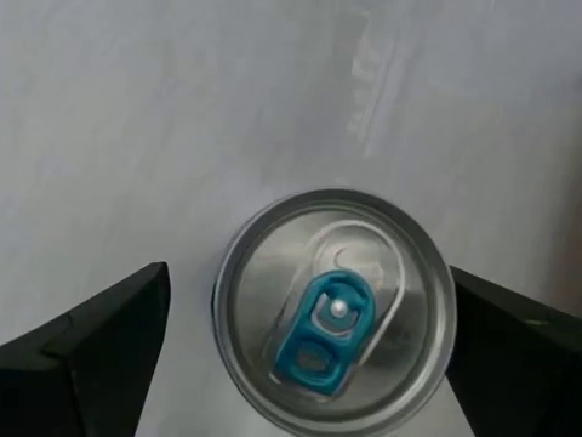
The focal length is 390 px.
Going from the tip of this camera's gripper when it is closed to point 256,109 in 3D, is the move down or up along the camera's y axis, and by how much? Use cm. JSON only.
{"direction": "up", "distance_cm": 8.3}

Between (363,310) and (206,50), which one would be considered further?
(206,50)

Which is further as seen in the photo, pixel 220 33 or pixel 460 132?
pixel 460 132

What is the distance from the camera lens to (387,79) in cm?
25.3

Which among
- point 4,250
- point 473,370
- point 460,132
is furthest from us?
point 460,132

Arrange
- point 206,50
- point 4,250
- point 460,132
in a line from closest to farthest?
point 4,250, point 206,50, point 460,132

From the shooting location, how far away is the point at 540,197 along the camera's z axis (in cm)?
26.5

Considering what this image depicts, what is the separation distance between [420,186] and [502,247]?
6.4 cm

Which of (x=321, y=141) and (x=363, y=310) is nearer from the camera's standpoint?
(x=363, y=310)

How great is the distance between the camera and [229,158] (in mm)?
224

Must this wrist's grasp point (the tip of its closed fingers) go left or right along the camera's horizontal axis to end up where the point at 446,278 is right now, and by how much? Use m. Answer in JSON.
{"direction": "right", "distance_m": 0.034}

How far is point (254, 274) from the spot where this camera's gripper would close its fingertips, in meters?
0.023

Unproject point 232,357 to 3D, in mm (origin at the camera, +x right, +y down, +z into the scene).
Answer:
(-13, 30, 85)

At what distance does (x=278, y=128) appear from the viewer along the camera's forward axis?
9.17 inches

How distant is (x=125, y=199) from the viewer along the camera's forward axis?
20.8 cm

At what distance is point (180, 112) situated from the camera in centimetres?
22.1

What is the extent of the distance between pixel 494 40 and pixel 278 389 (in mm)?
282

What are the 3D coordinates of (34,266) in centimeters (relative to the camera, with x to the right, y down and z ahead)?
(-13.4, 2.5, 19.3)

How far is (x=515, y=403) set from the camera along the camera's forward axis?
75mm

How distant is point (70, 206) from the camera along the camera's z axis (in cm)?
20.1

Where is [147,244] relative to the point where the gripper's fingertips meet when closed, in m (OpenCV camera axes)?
(-0.078, -0.005, 0.098)

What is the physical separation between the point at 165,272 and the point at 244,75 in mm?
165

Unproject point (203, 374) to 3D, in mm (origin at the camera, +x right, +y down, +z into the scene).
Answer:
(-47, 83, 205)

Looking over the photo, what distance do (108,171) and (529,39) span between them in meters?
0.288

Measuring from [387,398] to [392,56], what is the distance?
0.738ft

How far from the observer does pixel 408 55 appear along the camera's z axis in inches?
10.21

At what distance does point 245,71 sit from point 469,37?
154 millimetres
